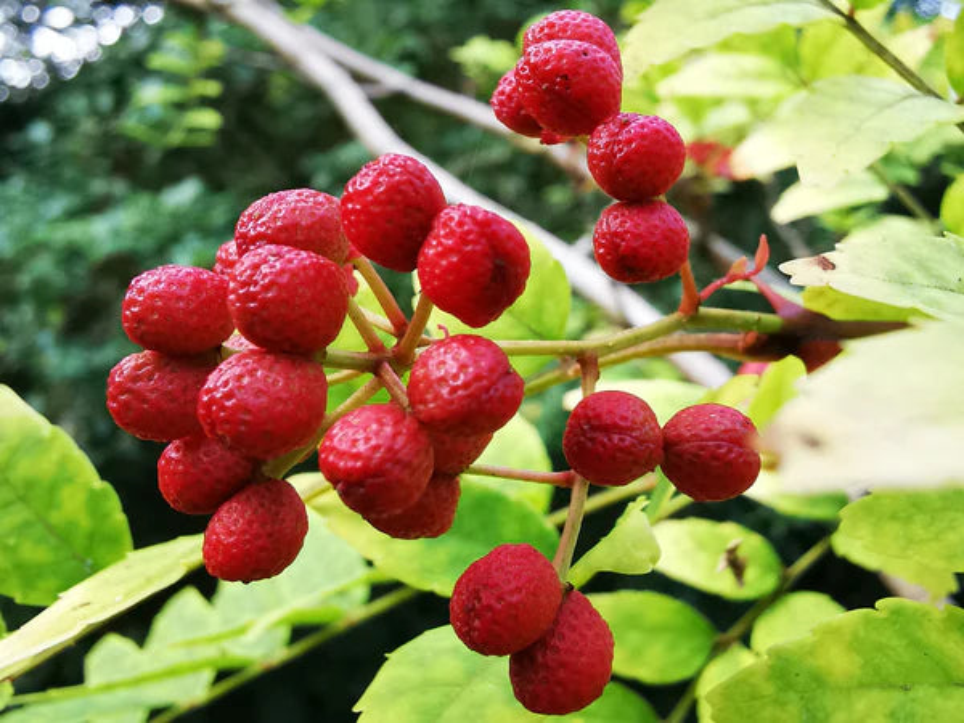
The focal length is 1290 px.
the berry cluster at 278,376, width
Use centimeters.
1.8 cm.
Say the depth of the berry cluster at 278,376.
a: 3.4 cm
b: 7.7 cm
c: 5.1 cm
c
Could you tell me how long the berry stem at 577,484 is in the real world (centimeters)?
1.0 cm.
